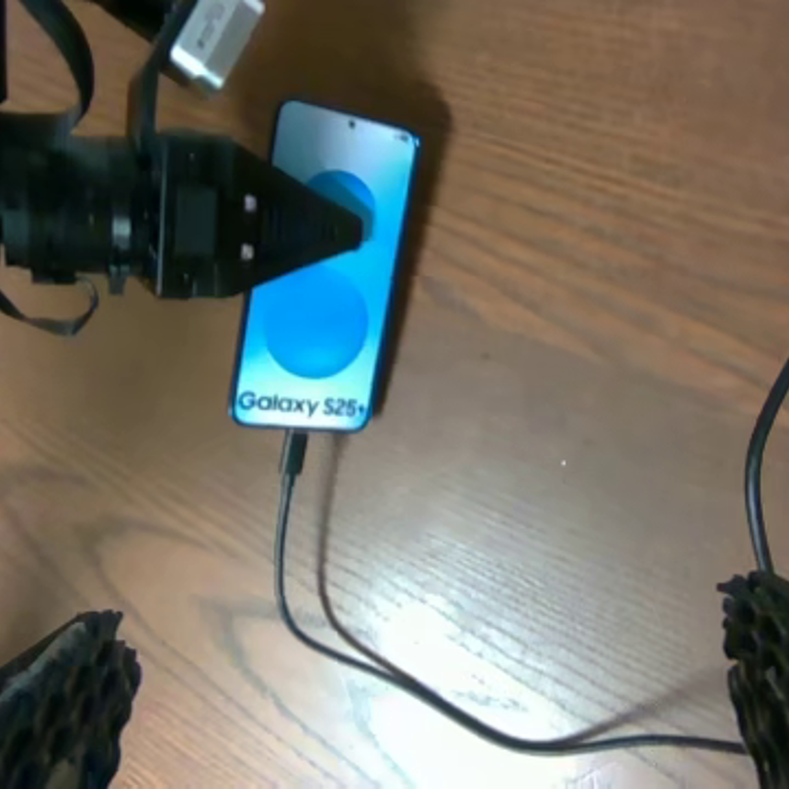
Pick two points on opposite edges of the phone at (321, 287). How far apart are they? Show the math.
Actual size ≈ 15.7 cm
Opposite edges: (298, 427), (350, 114)
Size in the image = √((350 - 298)² + (427 - 114)²) = 317 px
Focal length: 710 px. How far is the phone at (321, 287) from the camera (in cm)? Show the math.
Depth = focal length × actual size / size in the image = 710 × 15.7 / 317 = 35.2 cm
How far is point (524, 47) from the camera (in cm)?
36.4
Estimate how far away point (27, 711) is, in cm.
7.5
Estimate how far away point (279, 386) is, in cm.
35.8
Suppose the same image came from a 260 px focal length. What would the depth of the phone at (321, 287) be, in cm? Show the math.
Depth = focal length × actual size / size in the image = 260 × 15.7 / 317 = 12.9 cm
